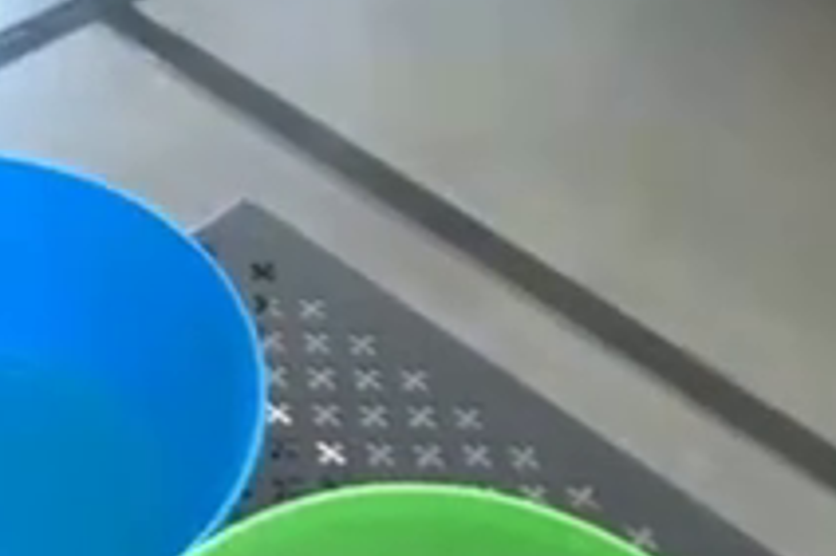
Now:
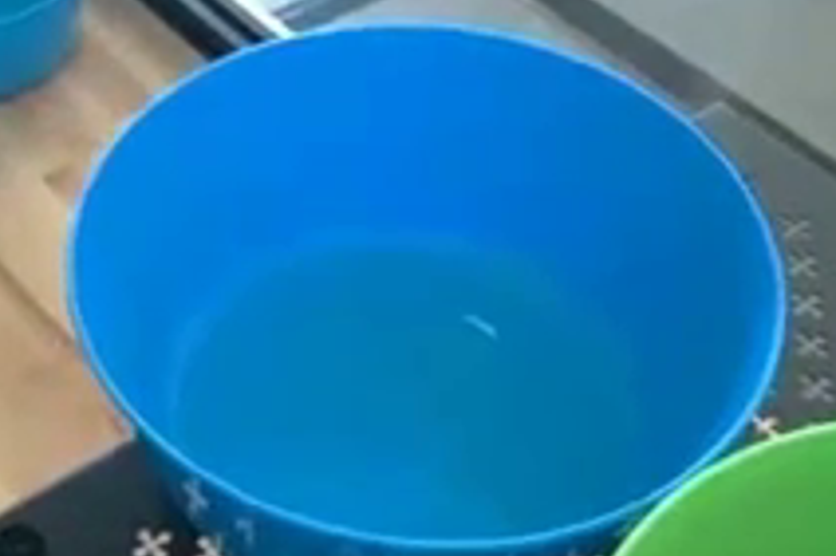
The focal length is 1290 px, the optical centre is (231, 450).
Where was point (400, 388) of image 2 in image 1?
out of view
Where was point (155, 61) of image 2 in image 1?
out of view
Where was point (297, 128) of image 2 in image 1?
out of view
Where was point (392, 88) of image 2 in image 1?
out of view
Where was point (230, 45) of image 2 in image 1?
out of view
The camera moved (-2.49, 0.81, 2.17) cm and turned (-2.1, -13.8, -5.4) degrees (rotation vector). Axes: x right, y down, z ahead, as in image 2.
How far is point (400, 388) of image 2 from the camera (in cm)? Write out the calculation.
In image 1: out of view, so can't triangulate
Estimated depth ≈ 25.3 cm
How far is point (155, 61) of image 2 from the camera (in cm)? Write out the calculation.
In image 1: out of view, so can't triangulate
Estimated depth ≈ 56.3 cm
